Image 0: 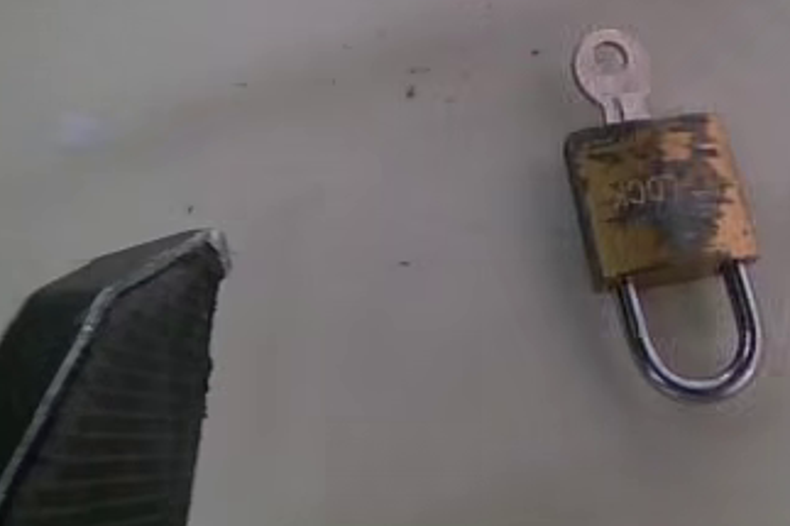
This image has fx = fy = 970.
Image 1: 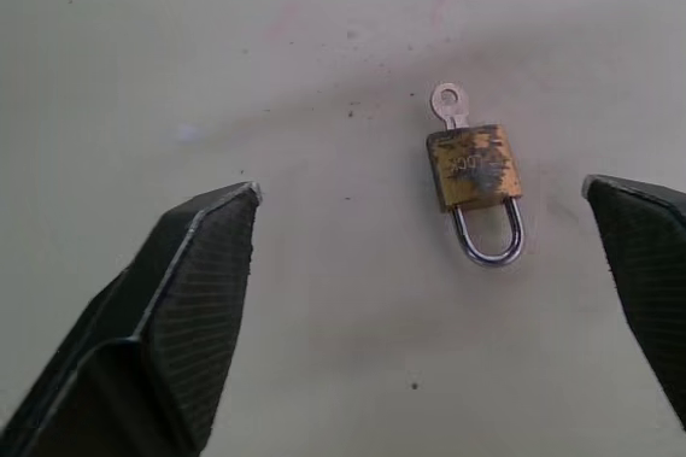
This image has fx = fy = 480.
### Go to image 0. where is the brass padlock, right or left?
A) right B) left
A) right

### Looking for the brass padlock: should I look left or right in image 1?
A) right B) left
A) right

